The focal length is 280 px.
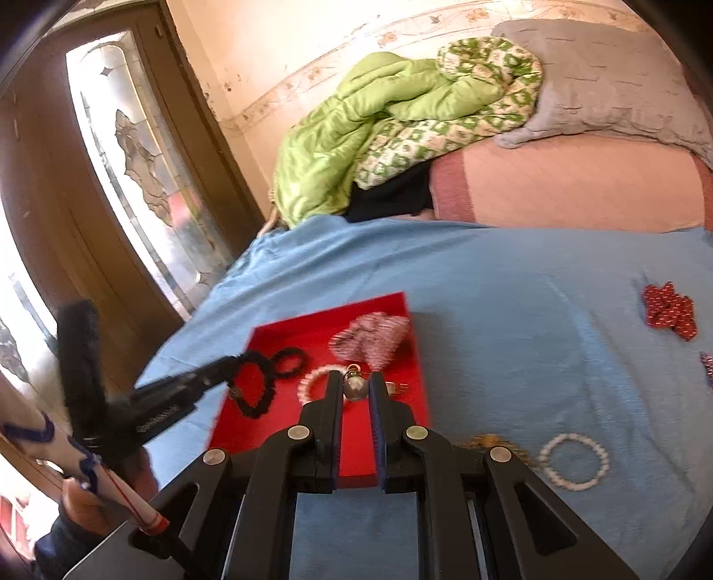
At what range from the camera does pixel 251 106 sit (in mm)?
909

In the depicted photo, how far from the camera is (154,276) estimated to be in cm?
84.0

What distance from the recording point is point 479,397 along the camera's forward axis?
0.240 m

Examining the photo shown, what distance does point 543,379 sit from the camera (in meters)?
0.220

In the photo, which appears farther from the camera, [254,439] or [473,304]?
[473,304]

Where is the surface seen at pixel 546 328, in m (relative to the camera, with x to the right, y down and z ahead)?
(0.231, 0.025, 0.264)

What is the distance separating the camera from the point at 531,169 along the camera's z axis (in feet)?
1.353

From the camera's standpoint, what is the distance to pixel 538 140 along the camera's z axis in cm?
38.3

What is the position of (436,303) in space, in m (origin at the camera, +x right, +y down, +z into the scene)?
(0.121, -0.006, 0.375)

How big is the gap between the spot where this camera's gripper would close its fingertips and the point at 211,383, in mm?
138

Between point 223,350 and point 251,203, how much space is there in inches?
36.58

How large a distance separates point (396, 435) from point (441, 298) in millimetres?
326

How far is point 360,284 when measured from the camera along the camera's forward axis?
481mm

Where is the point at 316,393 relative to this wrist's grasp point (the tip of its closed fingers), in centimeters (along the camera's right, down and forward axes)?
(-4.3, 6.6, 18.4)

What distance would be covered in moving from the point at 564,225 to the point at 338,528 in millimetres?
621

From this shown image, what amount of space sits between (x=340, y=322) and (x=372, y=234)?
268mm

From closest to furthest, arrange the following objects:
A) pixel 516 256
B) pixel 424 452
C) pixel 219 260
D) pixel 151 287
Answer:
pixel 424 452 < pixel 516 256 < pixel 151 287 < pixel 219 260

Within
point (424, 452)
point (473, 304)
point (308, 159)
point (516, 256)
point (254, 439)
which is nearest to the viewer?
point (424, 452)

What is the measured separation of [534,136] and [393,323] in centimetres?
48.4

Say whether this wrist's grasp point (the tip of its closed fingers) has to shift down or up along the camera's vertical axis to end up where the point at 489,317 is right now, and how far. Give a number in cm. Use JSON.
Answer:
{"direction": "up", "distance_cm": 2.4}

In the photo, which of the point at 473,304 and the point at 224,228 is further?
the point at 224,228

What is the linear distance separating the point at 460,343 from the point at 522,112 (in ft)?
1.613

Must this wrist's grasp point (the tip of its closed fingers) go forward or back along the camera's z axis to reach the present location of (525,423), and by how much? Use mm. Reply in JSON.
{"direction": "forward", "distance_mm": 67}

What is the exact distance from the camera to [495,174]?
0.463 meters

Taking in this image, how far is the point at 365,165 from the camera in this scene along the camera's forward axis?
640mm

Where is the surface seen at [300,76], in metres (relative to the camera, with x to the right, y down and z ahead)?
(-0.193, -0.863, 0.739)

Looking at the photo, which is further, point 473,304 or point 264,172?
point 264,172
